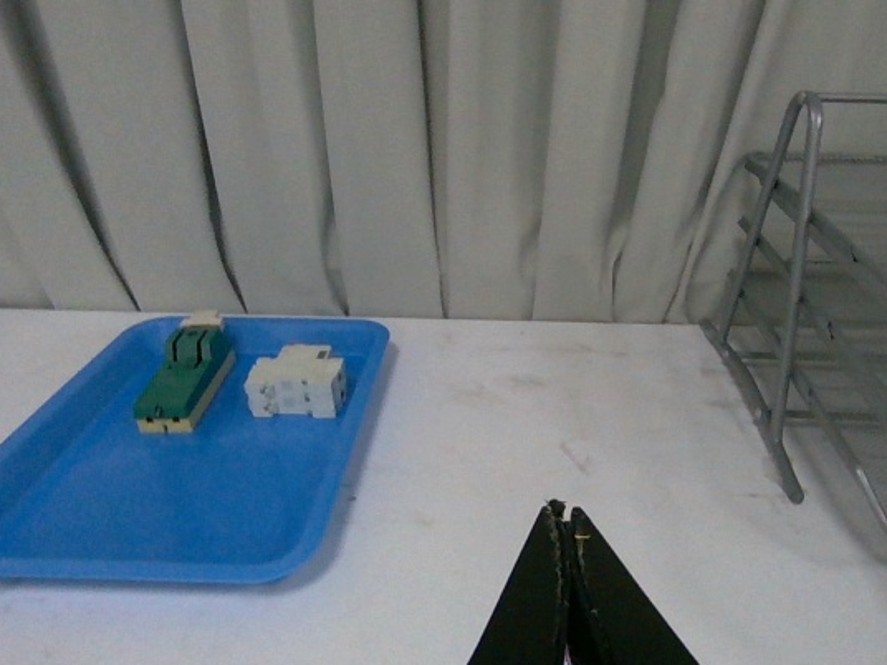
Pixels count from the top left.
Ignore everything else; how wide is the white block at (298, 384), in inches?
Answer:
Roughly 3.2 inches
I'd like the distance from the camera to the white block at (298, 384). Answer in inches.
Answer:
Roughly 21.4 inches
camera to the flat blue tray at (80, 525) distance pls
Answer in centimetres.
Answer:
Roughly 45.7 centimetres
